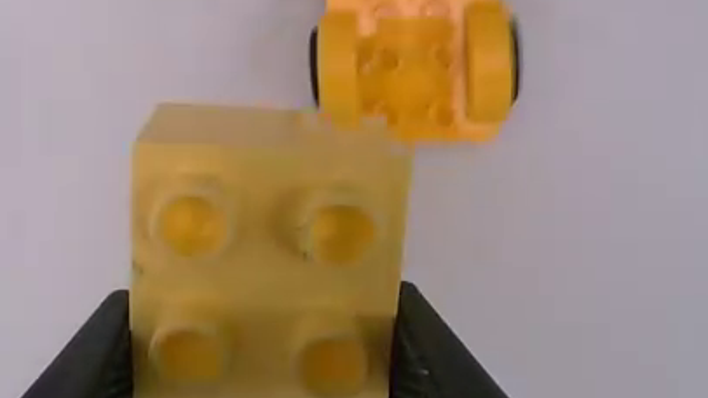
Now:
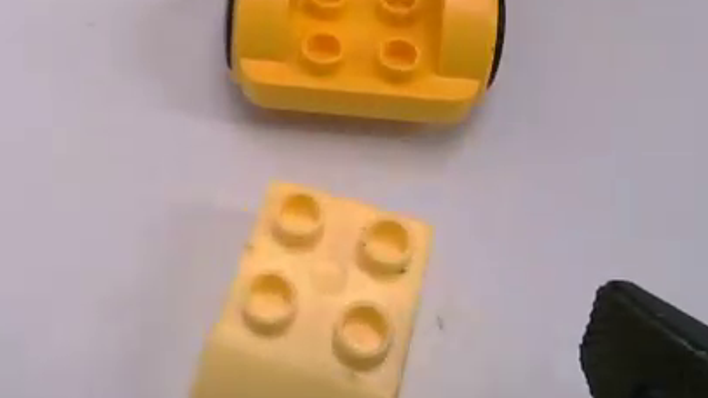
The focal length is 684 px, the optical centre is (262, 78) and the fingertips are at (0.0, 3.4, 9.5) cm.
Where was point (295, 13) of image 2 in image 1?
[364, 75]
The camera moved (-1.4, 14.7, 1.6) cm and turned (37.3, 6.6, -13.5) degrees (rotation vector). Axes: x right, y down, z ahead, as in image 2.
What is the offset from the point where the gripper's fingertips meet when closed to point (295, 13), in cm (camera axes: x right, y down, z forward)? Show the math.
Match in image 1: (364, 75)
Lens distortion: small
With the camera's turn undone = (364, 75) rotated by (-37.3, -6.6, 13.5) degrees = (232, 610)
Shift in y = 610 - 13 = 597 px
Pixels from centre = 610 - 78 = 532 px
Depth = (focal length * move down - pixels from centre * move ahead) / shift = (684 * 14.7 - 532 * 1.6) / 597 = (10054.8 - 851.2) / 597 = 9203.6 / 597 = 15.4 cm
Right of the camera = (x - centre x) * depth / focal length = (295 - 262) * 15.4 / 684 = 0.7 cm
Down from the camera = (y - centre y) * depth / focal length = (13 - 78) * 15.4 / 684 = -1.5 cm
Offset = (right, down, depth) - fingertips = (0.7, -1.5, 15.4) - (0.0, 3.4, 9.5) = (0.7, -4.9, 5.9) cm
Between the fingers? no
